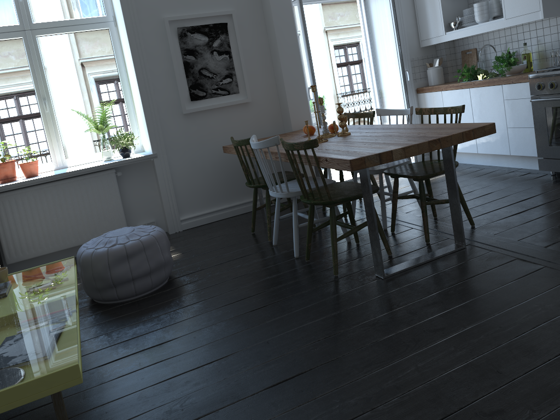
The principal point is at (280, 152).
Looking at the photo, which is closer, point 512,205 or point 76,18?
point 512,205

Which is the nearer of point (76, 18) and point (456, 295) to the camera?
point (456, 295)

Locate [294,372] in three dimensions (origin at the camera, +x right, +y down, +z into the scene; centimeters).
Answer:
(6, 88, 194)

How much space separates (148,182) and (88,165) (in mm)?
550

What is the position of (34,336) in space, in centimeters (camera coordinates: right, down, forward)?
(-430, 321, 841)

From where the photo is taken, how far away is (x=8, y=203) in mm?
3985

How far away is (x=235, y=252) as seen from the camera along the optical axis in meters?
3.60

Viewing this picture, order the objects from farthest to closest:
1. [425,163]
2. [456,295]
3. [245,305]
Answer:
[425,163]
[245,305]
[456,295]

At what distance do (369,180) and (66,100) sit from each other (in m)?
3.23

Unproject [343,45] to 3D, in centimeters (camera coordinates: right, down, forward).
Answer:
(196, -329, 1479)

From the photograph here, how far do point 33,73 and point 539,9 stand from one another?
178 inches

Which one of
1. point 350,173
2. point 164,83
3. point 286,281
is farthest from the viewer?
point 350,173

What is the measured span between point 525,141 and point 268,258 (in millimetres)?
2680

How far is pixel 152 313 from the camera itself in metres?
2.78

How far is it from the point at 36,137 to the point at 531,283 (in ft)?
13.6

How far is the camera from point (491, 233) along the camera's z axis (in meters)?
3.06

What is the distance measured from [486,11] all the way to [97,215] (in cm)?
415

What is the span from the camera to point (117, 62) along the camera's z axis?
4.71 meters

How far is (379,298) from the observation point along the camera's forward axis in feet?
8.03

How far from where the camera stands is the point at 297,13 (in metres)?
22.2

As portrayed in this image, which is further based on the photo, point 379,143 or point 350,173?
point 350,173

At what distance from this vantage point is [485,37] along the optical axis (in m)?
5.17

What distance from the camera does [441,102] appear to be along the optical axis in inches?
208
